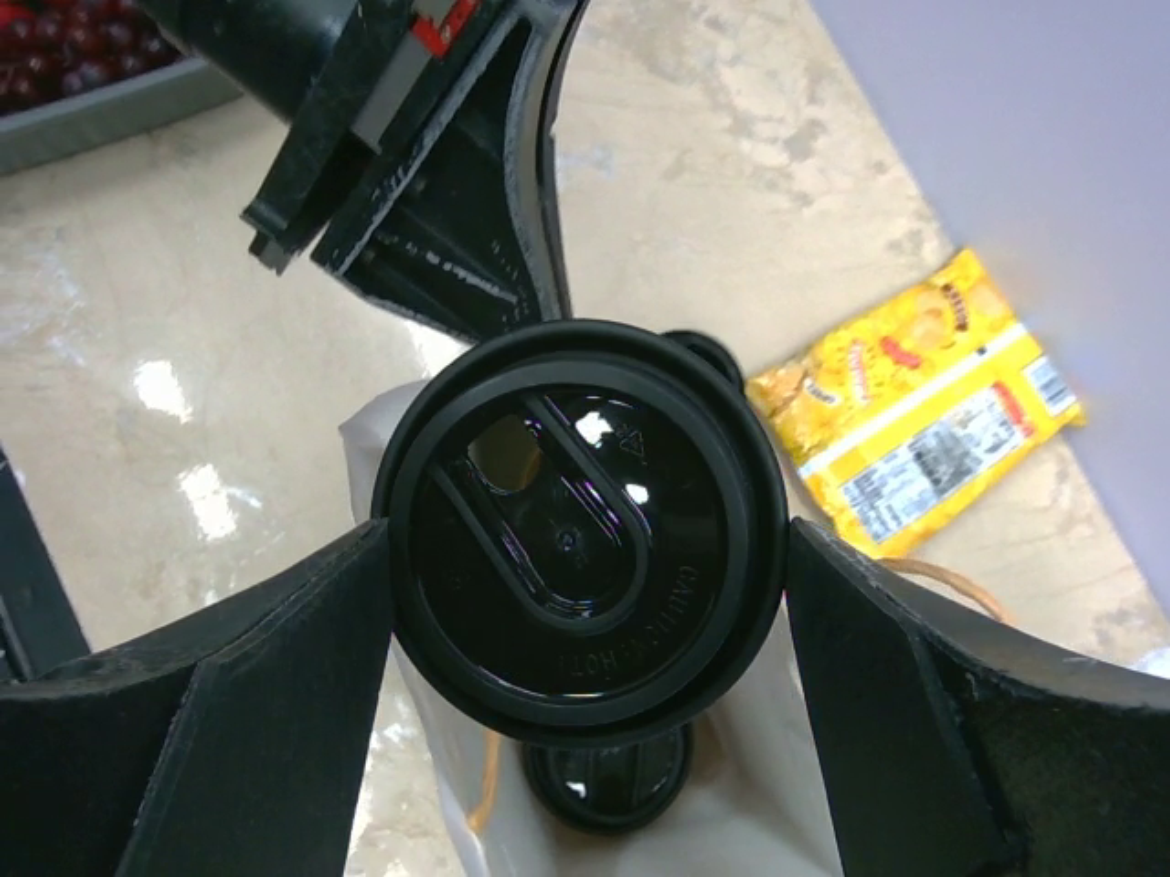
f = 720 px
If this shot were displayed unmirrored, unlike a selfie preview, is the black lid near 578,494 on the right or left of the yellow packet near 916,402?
Left
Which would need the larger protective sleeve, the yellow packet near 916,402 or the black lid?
The yellow packet
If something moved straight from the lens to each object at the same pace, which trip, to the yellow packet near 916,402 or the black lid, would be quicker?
The black lid
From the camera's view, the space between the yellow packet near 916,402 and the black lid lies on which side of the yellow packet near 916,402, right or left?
Left
